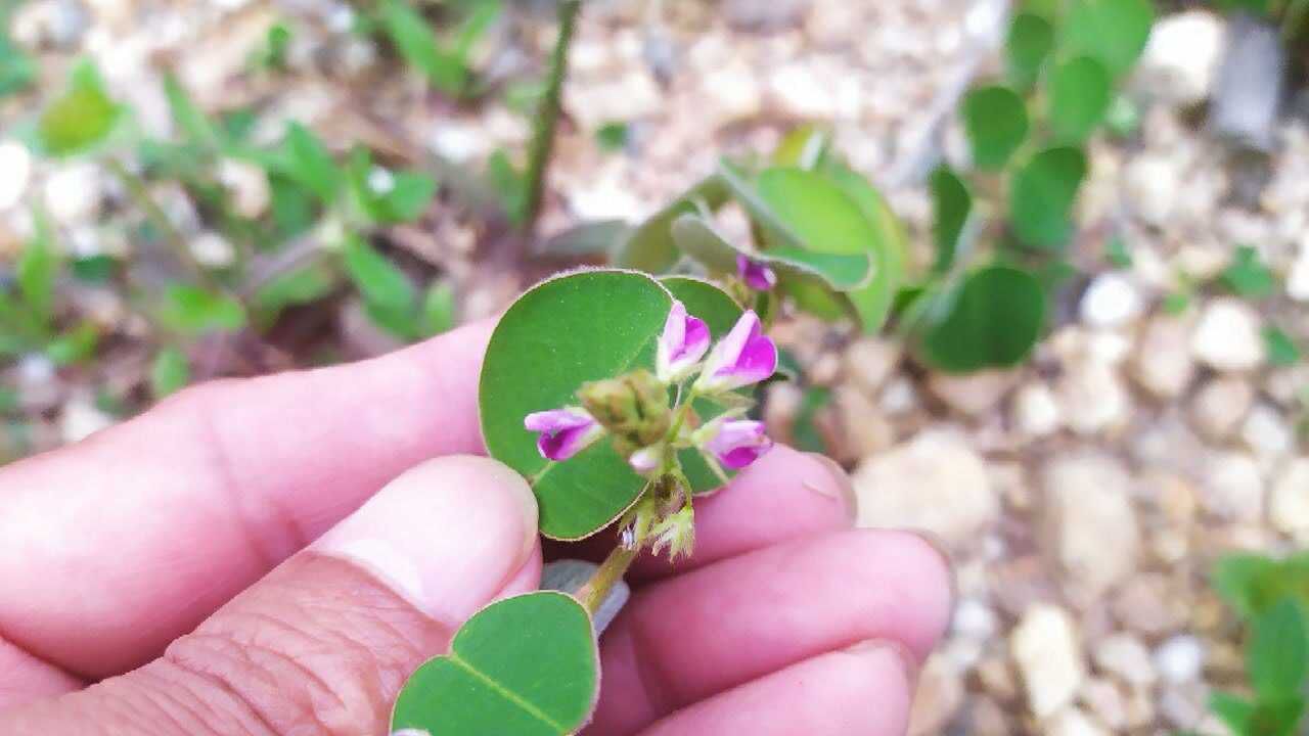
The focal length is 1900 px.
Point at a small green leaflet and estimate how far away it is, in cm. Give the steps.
Position in the image: (775, 257)
Endpoints: (673, 236), (869, 275)
Apparent size = √((869 - 673)² + (275 - 236)²) = 200 px
Real size ≈ 1.8 cm
Depth = focal length × real size / apparent size = 1900 × 1.8 / 200 = 17.1 cm
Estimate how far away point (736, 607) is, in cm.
18.5
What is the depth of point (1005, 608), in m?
0.219
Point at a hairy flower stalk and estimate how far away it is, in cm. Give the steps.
Position in the image: (671, 423)
Endpoints: (621, 546), (770, 271)
Apparent size = √((770 - 621)² + (546 - 271)²) = 313 px
Real size ≈ 2.4 cm
Depth = focal length × real size / apparent size = 1900 × 2.4 / 313 = 14.6 cm
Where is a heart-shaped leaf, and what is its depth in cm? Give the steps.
Position in the image: (571, 359)
Endpoints: (542, 532), (623, 273)
Apparent size = √((623 - 542)² + (532 - 273)²) = 271 px
Real size ≈ 2.2 cm
Depth = focal length × real size / apparent size = 1900 × 2.2 / 271 = 15.4 cm
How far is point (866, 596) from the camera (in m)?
0.184
